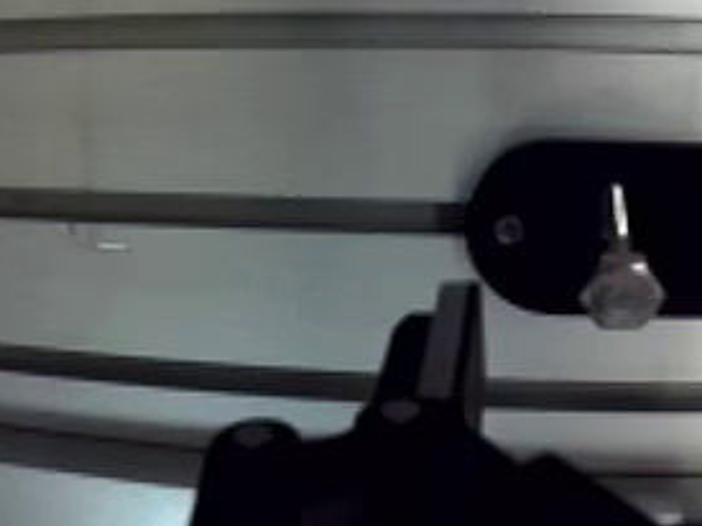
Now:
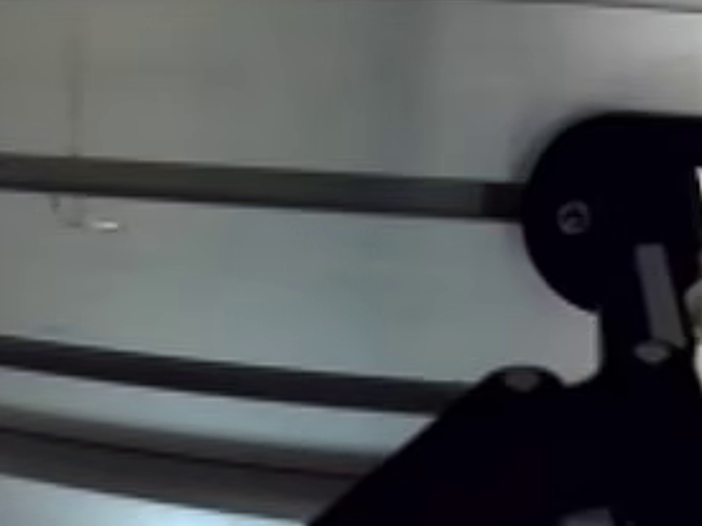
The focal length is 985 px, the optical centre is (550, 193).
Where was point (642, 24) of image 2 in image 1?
[564, 64]
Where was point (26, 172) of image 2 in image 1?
[45, 204]
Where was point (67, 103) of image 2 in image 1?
[79, 144]
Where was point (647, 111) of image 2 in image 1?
[571, 137]
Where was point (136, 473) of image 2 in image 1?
[145, 463]
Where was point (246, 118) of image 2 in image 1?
[233, 154]
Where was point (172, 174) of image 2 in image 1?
[171, 203]
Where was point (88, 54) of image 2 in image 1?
[96, 102]
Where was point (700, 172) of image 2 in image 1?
[615, 188]
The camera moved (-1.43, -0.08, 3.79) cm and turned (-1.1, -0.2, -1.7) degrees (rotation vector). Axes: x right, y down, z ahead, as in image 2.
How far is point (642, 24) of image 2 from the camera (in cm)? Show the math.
Same point in image 1: (564, 64)
Lens distortion: small
Without the rotation = (564, 64) rotated by (1.1, 0.2, 1.7) degrees = (572, 45)
Shift in x = 572 - 642 = -70 px
Pixels from centre = 572 - 550 = 22 px
Depth = (focal length * move right - pixels from centre * move ahead) / shift = (985 * (-1.43) - 22 * 3.79) / (-70) = (-1408.55 - 83.38) / (-70) = -1491.93 / (-70) = 21.3 cm
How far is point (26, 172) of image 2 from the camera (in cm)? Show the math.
Same point in image 1: (45, 204)
Lens distortion: too large to triangulate
Estimated depth ~ 22.7 cm
